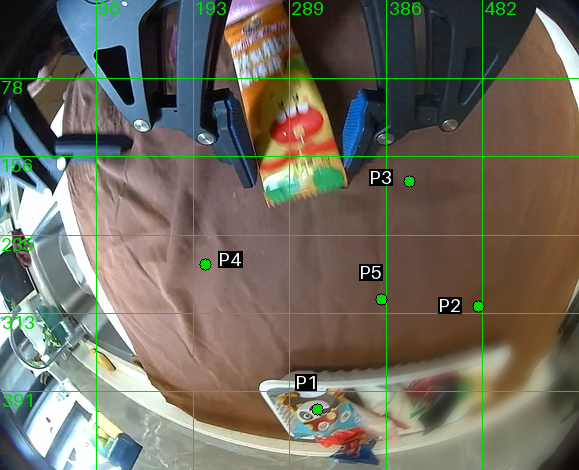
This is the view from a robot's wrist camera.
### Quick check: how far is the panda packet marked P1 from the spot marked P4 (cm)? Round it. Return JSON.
{"estimate_cm": 17}

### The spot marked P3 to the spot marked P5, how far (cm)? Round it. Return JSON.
{"estimate_cm": 9}

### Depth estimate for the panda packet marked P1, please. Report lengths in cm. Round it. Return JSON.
{"estimate_cm": 17}

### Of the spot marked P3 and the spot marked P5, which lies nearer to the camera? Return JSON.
{"estimate": "spot marked P3"}

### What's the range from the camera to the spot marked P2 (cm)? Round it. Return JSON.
{"estimate_cm": 14}

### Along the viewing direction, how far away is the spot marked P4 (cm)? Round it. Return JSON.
{"estimate_cm": 17}

